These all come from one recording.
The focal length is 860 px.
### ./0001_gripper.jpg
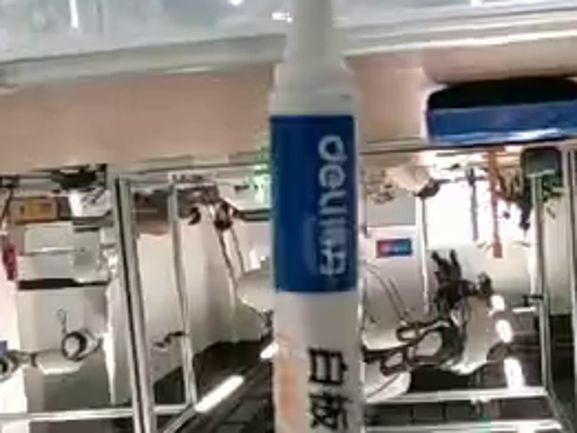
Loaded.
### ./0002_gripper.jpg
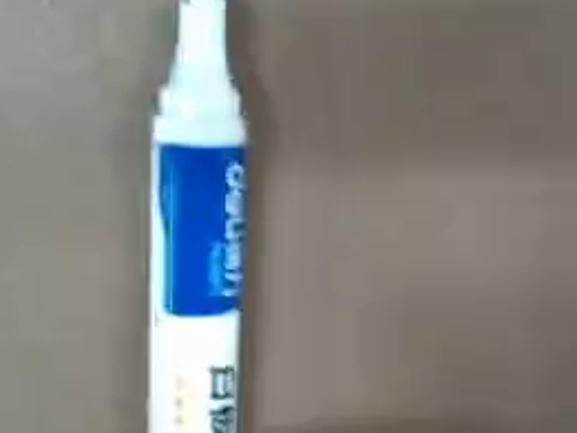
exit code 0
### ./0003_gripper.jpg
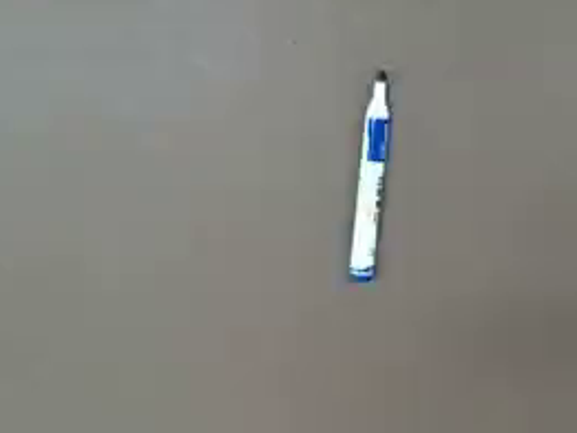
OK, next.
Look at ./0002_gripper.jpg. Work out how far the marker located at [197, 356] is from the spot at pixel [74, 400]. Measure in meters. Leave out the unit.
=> 0.031
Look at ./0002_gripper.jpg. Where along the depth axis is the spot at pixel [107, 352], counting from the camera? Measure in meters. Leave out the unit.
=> 0.160
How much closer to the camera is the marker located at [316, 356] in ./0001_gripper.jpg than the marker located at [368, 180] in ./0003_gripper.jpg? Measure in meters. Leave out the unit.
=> 0.425
